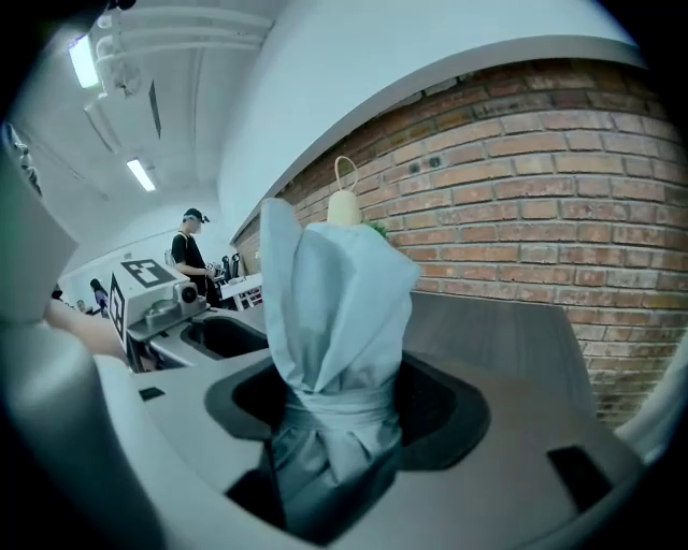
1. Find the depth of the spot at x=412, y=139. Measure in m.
0.427 m.
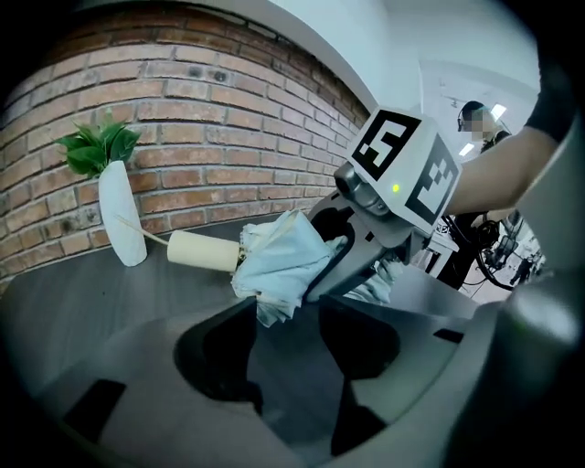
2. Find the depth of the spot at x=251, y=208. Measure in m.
0.492 m.
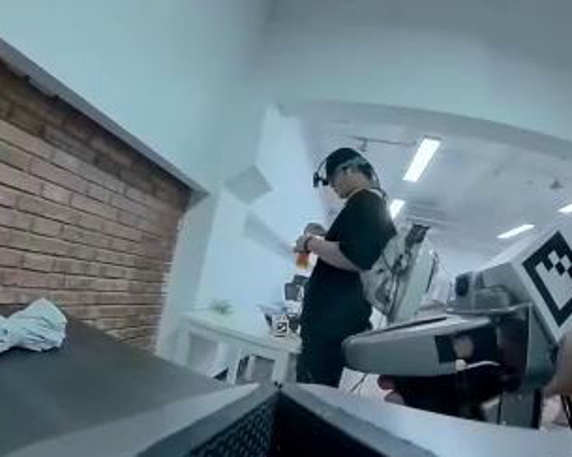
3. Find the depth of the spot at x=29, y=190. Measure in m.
0.705 m.
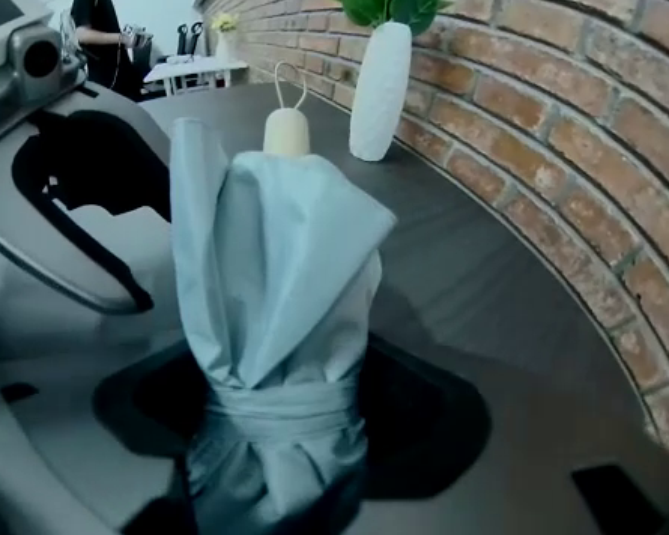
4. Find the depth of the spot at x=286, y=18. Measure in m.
0.491 m.
